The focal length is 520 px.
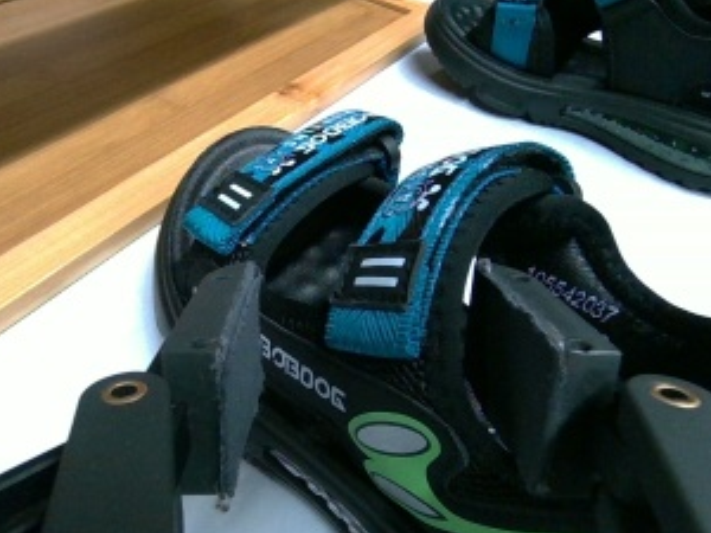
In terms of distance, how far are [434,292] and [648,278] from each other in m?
0.166

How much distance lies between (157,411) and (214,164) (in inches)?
4.87

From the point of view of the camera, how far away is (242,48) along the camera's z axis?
11.57 inches

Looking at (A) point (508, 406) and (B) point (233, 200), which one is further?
(B) point (233, 200)

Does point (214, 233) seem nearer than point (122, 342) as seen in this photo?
Yes

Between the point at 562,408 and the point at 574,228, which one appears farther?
the point at 574,228

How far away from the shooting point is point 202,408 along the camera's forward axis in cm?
6.8

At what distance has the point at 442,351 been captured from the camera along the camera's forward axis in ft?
0.286

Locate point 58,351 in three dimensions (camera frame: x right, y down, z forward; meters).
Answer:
(-0.094, 0.027, 0.155)

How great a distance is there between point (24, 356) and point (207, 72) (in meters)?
0.180

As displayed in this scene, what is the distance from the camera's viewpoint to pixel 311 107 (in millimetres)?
256

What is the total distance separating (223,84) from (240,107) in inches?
0.95

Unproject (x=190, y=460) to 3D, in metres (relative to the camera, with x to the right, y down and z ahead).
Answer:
(-0.023, 0.027, 0.069)

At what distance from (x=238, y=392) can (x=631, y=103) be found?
258mm

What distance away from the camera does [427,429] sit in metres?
0.089

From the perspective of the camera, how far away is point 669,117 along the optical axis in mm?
253

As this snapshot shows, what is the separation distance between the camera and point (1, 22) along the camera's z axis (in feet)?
0.914

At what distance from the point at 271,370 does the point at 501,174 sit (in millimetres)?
59

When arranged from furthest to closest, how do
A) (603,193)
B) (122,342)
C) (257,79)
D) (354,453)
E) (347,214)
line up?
(257,79), (603,193), (122,342), (347,214), (354,453)

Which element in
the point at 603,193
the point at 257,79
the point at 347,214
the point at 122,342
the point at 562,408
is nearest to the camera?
the point at 562,408

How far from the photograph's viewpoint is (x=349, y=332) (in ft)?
0.302

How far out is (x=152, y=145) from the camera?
8.80 inches

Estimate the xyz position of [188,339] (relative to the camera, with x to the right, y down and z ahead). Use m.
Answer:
(-0.023, 0.010, 0.070)
